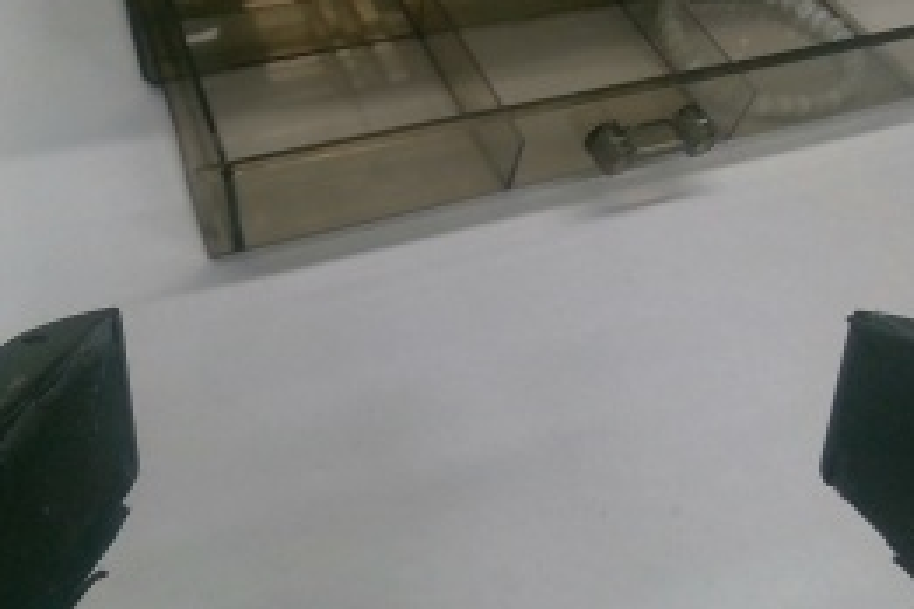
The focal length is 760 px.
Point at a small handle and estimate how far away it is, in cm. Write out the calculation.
Pixel: (625, 145)
Endpoints: (588, 153), (715, 126)
Apparent size = √((715 − 588)² + (153 − 126)²) = 130 px
True size ≈ 3.4 cm
Depth = focal length × true size ÷ apparent size = 760 × 3.4 ÷ 130 = 19.9 cm
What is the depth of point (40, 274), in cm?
17.6
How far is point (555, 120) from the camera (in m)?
0.184
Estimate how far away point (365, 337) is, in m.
0.173
